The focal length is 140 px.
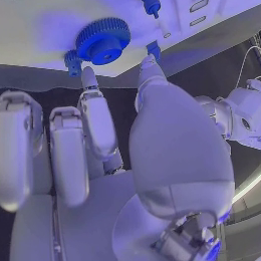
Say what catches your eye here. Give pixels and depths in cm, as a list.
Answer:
- gear [103, 40]: 11.6 cm
- small blue peg [152, 0]: 8.7 cm

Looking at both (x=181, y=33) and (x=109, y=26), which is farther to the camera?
(x=181, y=33)

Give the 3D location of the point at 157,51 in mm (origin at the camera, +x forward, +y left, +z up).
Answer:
(191, -42, 96)

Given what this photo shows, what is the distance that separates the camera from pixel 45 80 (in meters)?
0.186

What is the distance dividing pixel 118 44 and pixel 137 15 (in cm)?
3.2

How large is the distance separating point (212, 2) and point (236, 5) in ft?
0.227

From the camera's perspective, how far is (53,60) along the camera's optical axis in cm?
14.1

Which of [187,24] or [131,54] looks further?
[131,54]

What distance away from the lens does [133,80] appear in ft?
1.368

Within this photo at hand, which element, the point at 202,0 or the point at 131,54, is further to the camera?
the point at 131,54

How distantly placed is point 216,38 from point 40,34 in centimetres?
38.2

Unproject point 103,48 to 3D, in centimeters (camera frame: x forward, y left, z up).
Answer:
(12.1, 2.7, 6.4)

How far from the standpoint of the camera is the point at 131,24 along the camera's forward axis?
0.130m

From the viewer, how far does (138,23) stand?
13.3 cm

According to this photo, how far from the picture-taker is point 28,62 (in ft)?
0.396

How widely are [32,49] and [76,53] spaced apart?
0.156ft

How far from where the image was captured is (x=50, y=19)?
8.0cm

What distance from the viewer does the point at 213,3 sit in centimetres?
11.5
